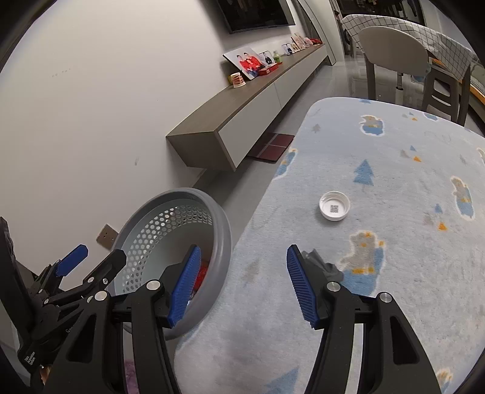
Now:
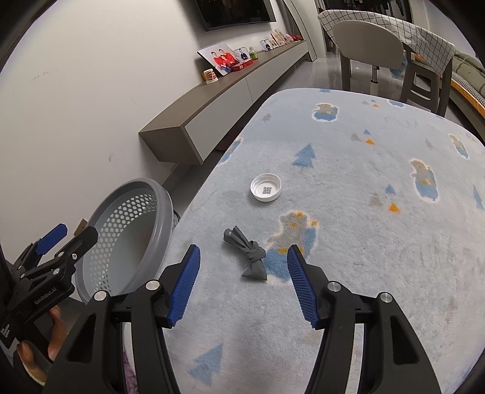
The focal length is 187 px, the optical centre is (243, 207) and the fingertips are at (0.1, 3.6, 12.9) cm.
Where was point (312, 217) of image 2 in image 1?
[379, 237]
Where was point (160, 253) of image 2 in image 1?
[222, 275]
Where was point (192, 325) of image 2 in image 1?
[263, 350]
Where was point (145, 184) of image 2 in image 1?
[190, 195]
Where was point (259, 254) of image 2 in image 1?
[339, 278]
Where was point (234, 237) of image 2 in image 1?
[312, 260]
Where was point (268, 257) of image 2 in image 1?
[344, 279]
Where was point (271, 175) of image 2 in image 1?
[337, 192]
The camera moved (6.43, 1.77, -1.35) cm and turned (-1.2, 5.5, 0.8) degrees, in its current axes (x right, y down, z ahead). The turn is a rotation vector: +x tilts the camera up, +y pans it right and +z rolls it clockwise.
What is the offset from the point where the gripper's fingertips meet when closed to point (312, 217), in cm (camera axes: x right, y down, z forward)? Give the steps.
In image 1: (379, 237)
Lens distortion: too large to triangulate
Estimated depth ≈ 20.5 cm
Right of the camera ≈ 7.9 cm
Down from the camera ≈ 1.2 cm
Offset = (right, down, depth) − fingertips = (7.9, 1.2, 20.5) − (0.1, 3.6, 12.9) = (7.8, -2.4, 7.6) cm
Between the fingers? no
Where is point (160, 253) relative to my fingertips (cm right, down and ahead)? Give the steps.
In image 1: (222, 275)
Lens distortion: too large to triangulate
Estimated depth ≈ 22.0 cm
Right of the camera ≈ -10.8 cm
Down from the camera ≈ 6.1 cm
Offset = (right, down, depth) − fingertips = (-10.8, 6.1, 22.0) − (0.1, 3.6, 12.9) = (-10.9, 2.5, 9.1) cm
Between the fingers? no
